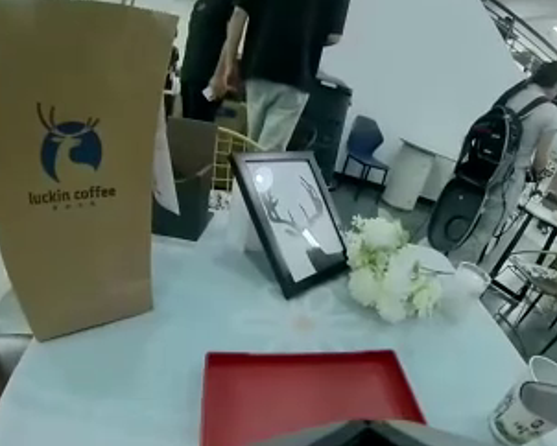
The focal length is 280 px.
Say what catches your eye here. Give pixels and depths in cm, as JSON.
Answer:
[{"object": "tray", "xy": [310, 400], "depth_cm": 21.8}]

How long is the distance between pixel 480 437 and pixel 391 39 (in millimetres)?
3245

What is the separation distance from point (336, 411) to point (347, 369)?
0.169ft

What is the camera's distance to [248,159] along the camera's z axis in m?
0.388

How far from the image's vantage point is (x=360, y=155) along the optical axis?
2.857 meters

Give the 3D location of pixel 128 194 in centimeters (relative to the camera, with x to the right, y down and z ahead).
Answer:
(-12.2, -2.6, 23.1)

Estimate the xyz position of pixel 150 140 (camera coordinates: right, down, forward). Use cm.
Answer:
(-9.9, -6.4, 22.1)

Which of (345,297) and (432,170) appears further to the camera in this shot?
(432,170)

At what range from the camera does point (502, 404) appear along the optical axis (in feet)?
0.593

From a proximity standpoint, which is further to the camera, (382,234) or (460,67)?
(460,67)

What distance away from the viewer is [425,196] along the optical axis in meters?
3.081

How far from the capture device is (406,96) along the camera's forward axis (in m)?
2.719

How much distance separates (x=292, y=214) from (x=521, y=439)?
394 millimetres

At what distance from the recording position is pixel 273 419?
0.661ft

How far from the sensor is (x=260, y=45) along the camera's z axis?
133.9 cm

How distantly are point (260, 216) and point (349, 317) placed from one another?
0.171 meters

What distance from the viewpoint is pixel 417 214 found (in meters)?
2.881

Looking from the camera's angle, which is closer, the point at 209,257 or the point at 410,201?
the point at 209,257
